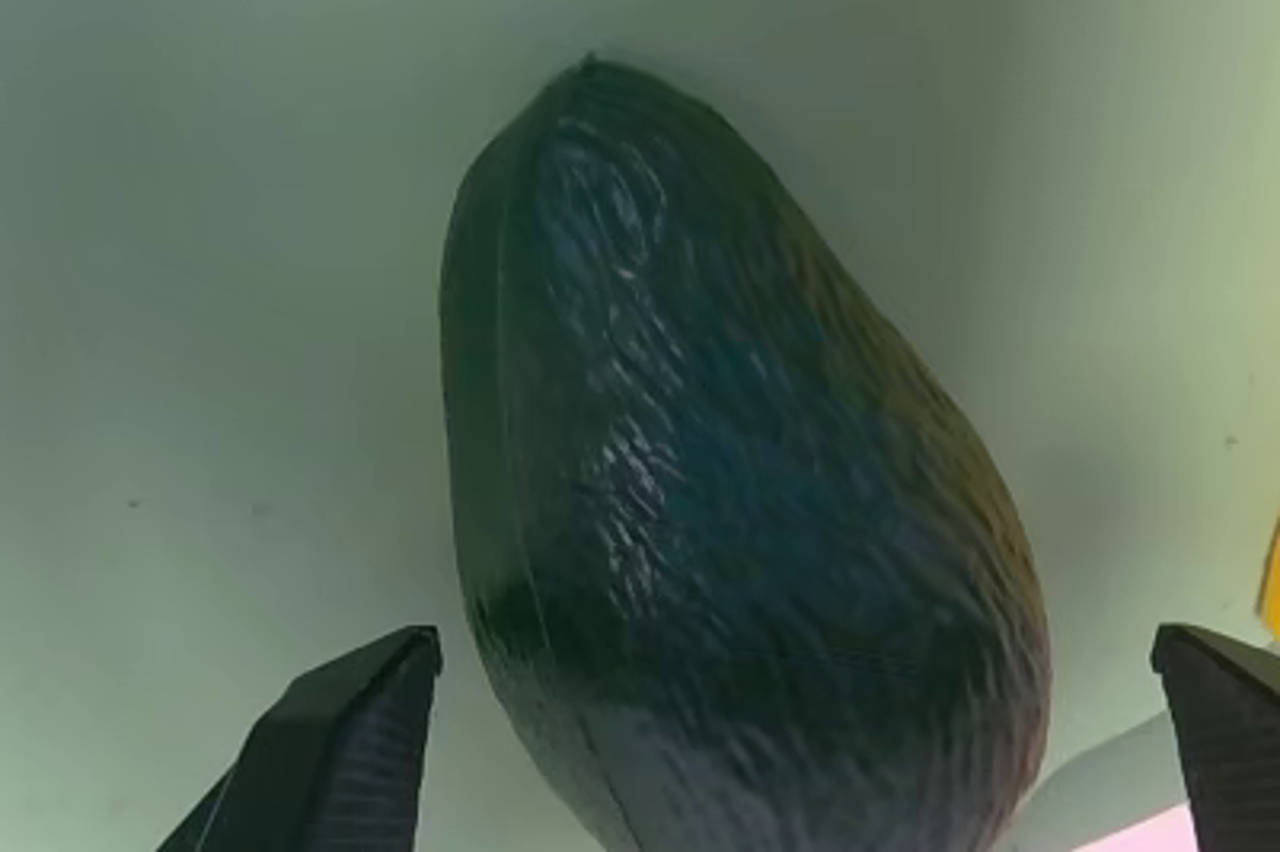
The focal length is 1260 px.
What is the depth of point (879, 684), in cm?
11.6
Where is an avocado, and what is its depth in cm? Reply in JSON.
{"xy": [713, 470], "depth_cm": 11.1}
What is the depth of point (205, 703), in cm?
15.2
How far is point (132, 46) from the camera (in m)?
0.114
